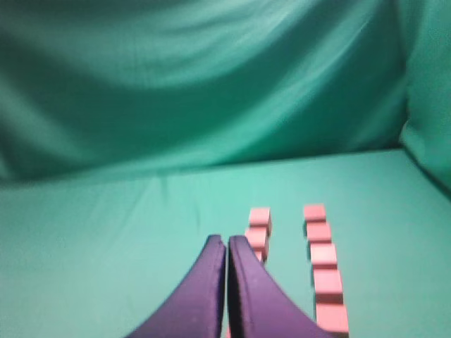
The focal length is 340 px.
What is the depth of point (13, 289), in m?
0.52
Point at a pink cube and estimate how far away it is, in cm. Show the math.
Pixel: (261, 215)
Edges: (249, 221), (271, 221)
Span in the image = 271 - 249 = 22 px
Real span ~ 3.4 cm
Depth = focal length * real span / span in the image = 340 * 3.4 / 22 = 52.5 cm
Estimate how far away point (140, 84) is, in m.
0.73
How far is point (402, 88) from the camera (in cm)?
66.0
